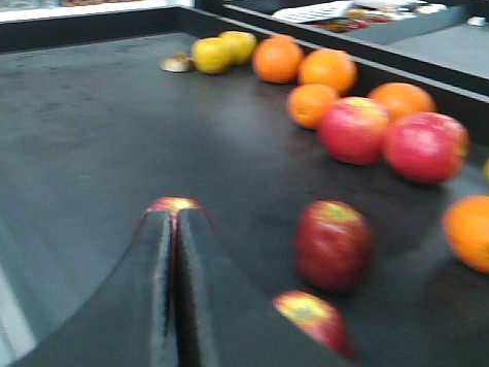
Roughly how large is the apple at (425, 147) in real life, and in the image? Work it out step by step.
Real size ~ 9.2 cm
Edges: (425, 112), (425, 184)
Apparent size = 184 - 112 = 72 px
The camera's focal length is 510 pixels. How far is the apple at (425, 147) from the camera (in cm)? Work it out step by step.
Distance from the camera = focal length * real size / apparent size = 510 * 9.2 / 72 = 65.2 cm
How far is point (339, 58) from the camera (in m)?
0.93
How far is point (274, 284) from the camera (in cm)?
50.4
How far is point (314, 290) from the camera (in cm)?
49.2
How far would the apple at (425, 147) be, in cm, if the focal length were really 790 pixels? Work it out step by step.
Distance from the camera = focal length * real size / apparent size = 790 * 9.2 / 72 = 100.9 cm
